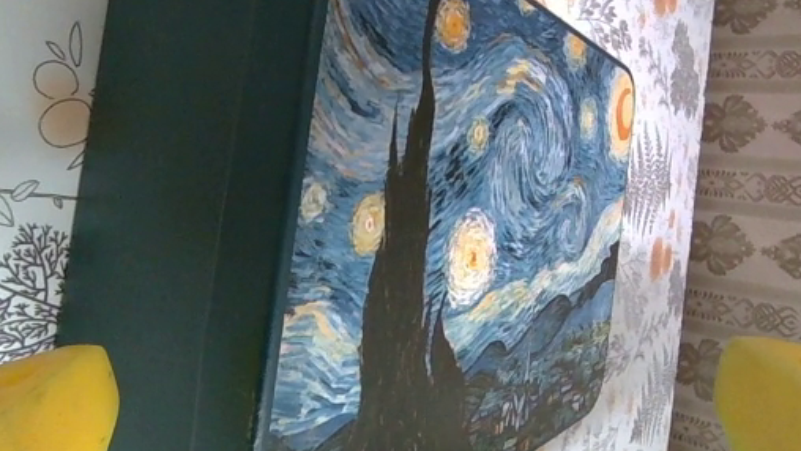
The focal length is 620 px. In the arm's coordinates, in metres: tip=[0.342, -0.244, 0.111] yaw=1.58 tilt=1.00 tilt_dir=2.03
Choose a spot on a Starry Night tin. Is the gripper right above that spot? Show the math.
Starry Night tin: pixel (346, 237)
Spot straight below the gripper: (318, 340)
Error right in the image ≈ 0.007 m
Error up in the image ≈ 0.017 m
Image right, in the arm's axes = (cos(yaw), sin(yaw)) = (cos(1.58), sin(1.58)) = (-0.009, 1.000)
Image up, in the arm's axes = (-sin(yaw), cos(yaw)) = (-1.000, -0.009)
Move = error right × image right + error up × image up = 0.007 × (-0.009, 1.000) + 0.017 × (-1.000, -0.009) = (-0.017, 0.007) m
New position = tip + move = (0.342, -0.244) + (-0.017, 0.007) = (0.325, -0.237) m
Length of the move = √((-0.017)² + 0.007²) = 0.018 m
Lined up (within 0.02 m)? 0.018 < 0.02, so yes
